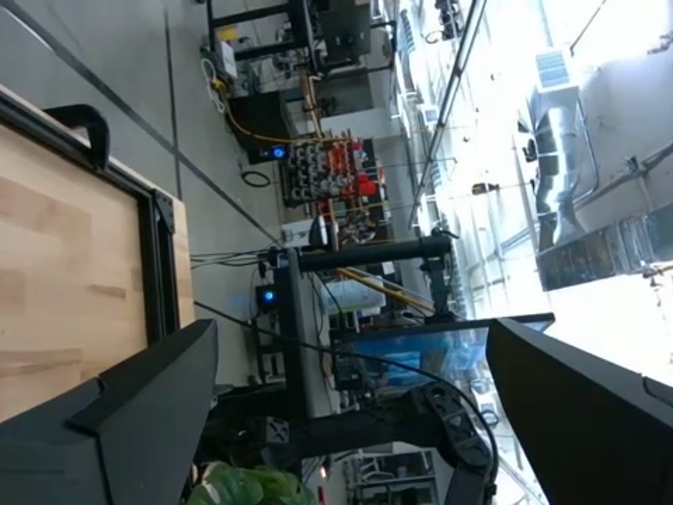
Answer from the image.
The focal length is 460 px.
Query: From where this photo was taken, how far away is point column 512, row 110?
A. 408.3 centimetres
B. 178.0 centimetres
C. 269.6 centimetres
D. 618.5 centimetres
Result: A
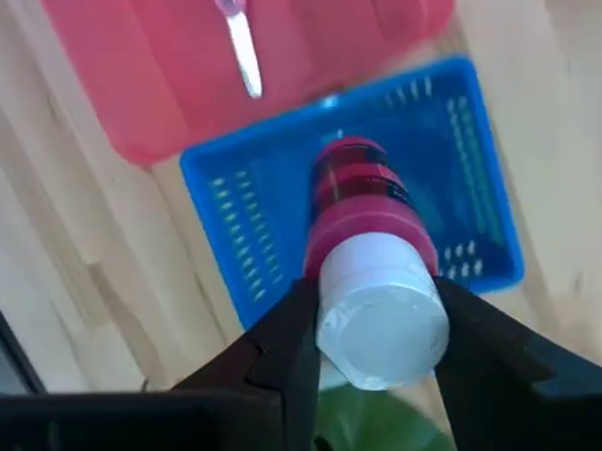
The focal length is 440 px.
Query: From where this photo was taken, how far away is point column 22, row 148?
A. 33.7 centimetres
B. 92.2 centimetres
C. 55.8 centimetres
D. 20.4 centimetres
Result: A
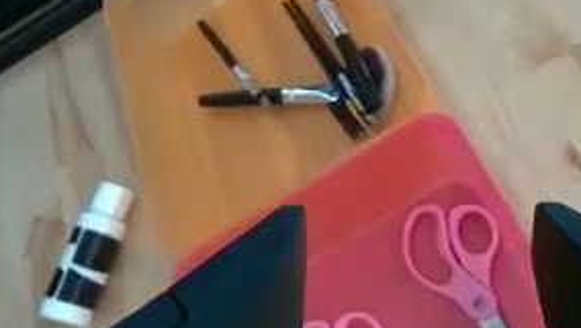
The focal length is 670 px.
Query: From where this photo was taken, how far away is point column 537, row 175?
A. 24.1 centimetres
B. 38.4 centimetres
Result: B
